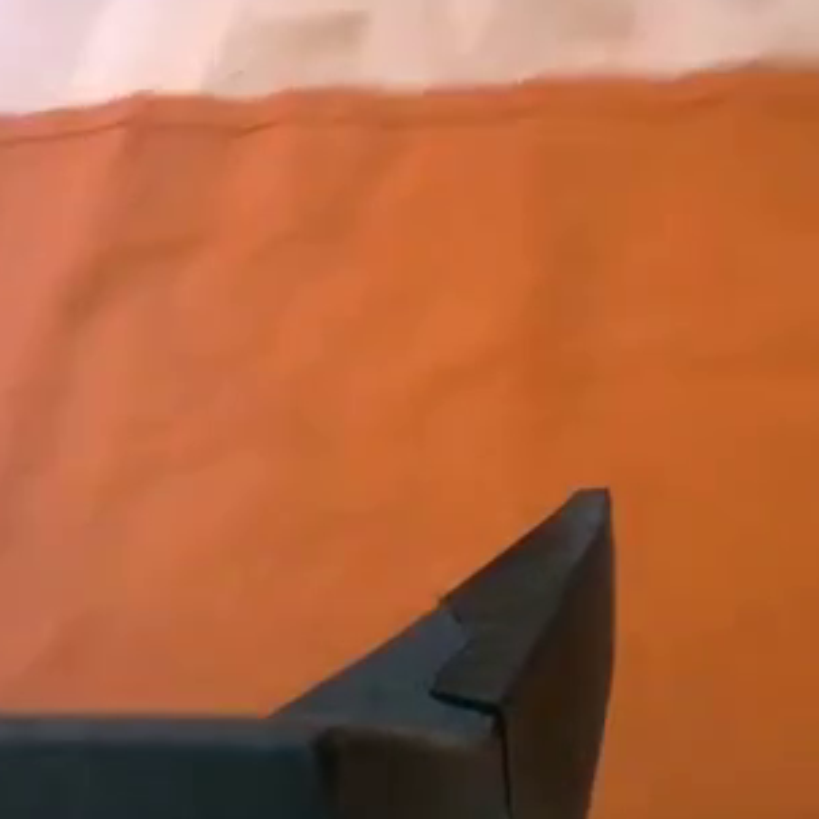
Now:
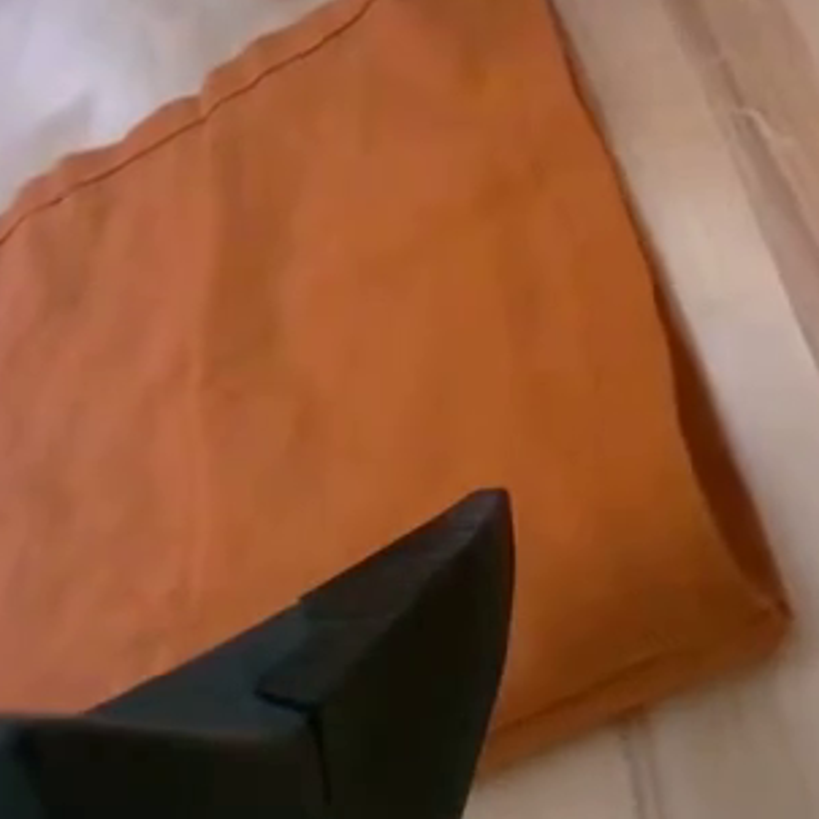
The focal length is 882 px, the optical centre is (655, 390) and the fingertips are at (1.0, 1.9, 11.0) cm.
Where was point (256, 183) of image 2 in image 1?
[574, 213]
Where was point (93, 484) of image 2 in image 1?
[358, 438]
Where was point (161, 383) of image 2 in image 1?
[457, 369]
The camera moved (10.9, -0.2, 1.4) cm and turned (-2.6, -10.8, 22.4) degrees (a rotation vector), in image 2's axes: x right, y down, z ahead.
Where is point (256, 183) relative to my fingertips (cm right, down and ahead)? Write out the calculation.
In image 1: (574, 213)
Lens distortion: small
Without the rotation = (574, 213) rotated by (2.6, 10.8, -22.4) degrees = (667, 186)
Parallax in x = 667 - 256 = 411 px
Pixels from centre = 667 - 655 = 12 px
Depth = (focal length * move right - pixels from centre * move ahead) / parallax = (882 * 10.9 - 12 * 1.4) / 411 = (9613.8 - 16.8) / 411 = 9597 / 411 = 23.4 cm
Right of the camera = (x - centre x) * depth / focal length = (256 - 655) * 23.4 / 882 = -10.6 cm
Down from the camera = (y - centre y) * depth / focal length = (183 - 390) * 23.4 / 882 = -5.5 cm
From the fingertips = (right, down, depth) - fingertips = (-10.6, -5.5, 23.4) - (1.0, 1.9, 11.0) = (-11.6, -7.4, 12.4) cm
Between the fingers? no
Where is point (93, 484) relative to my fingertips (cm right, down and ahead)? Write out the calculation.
In image 1: (358, 438)
Lens distortion: small
Without the rotation = (358, 438) rotated by (2.6, 10.8, -22.4) degrees = (562, 471)
Parallax in x = 562 - 93 = 469 px
Pixels from centre = 562 - 655 = -93 px
Depth = (focal length * move right - pixels from centre * move ahead) / parallax = (882 * 10.9 - (-93) * 1.4) / 469 = (9613.8 - (-130.2)) / 469 = 9744 / 469 = 20.8 cm
Right of the camera = (x - centre x) * depth / focal length = (93 - 655) * 20.8 / 882 = -13.3 cm
Down from the camera = (y - centre y) * depth / focal length = (484 - 390) * 20.8 / 882 = 2.2 cm
From the fingertips = (right, down, depth) - fingertips = (-13.3, 2.2, 20.8) - (1.0, 1.9, 11.0) = (-14.3, 0.3, 9.8) cm
Between the fingers? no
